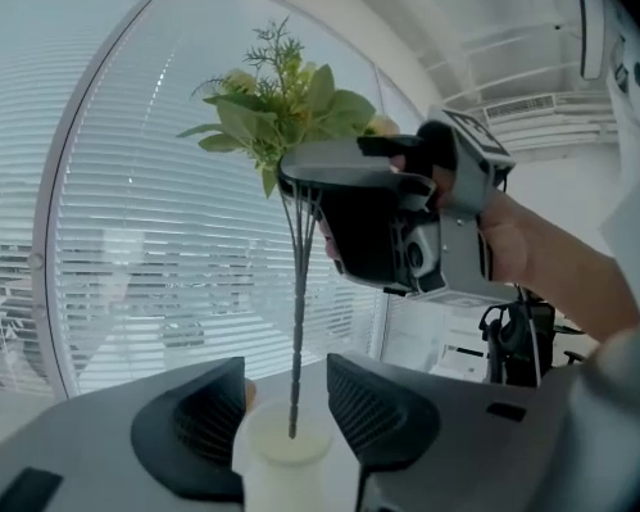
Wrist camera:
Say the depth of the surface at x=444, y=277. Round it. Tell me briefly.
Roughly 12 centimetres from the viewpoint.
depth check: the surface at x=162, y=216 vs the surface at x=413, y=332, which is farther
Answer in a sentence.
The surface at x=413, y=332 is the more distant one.
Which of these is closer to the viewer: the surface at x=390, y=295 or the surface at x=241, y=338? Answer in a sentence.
It looks like the surface at x=241, y=338 is nearer.
